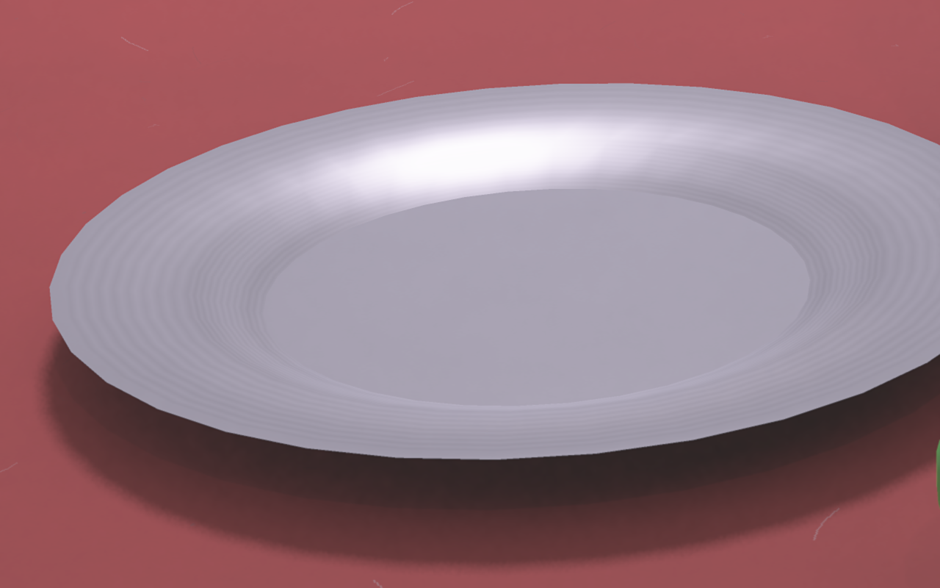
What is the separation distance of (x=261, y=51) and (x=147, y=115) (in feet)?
0.18

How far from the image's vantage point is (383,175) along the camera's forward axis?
0.62 m

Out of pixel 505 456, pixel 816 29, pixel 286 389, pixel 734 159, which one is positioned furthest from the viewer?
pixel 816 29

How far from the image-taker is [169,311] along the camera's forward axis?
550 mm

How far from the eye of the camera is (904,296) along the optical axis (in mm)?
531

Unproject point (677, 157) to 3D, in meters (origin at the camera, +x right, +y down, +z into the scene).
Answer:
(0.047, -0.031, 0.618)

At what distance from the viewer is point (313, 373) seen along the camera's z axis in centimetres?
53.2

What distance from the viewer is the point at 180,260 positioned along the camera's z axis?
575 mm

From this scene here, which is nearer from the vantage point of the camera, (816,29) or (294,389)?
(294,389)

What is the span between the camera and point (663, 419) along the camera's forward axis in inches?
19.09

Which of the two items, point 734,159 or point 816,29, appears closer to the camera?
point 734,159

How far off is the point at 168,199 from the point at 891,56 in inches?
8.09

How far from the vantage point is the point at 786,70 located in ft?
2.28

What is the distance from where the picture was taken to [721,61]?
0.71 metres

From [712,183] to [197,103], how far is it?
159 millimetres

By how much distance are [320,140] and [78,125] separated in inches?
3.53

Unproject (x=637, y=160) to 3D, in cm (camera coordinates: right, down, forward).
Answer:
(3.8, -3.0, 62.0)
